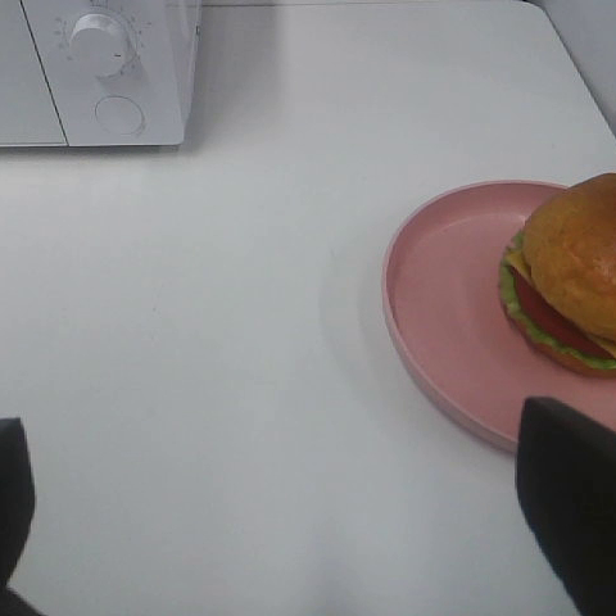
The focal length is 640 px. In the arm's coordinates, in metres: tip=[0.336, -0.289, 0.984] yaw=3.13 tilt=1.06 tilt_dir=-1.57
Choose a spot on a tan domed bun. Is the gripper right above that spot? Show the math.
Tan domed bun: at (598, 270)
Where the gripper would land: below the image
Offset right in the image ≈ 0.175 m
Offset up in the image ≈ 0.164 m
Image right, in the arm's axes = (cos(yaw), sin(yaw)) = (cos(3.13), sin(3.13)) = (-1.000, 0.012)
Image up, in the arm's axes = (-sin(yaw), cos(yaw)) = (-0.012, -1.000)
Move = offset right * image right + offset up * image up = 0.175 * (-1.000, 0.012) + 0.164 * (-0.012, -1.000) = (-0.177, -0.162) m
Target = tip + move = (0.336, -0.289) + (-0.177, -0.162) = (0.159, -0.451) m
Distance to move = sqrt((-0.177)^2 + (-0.162)^2) = 0.240 m
Lined up (within 0.02 m)? 0.240 >= 0.02, so no
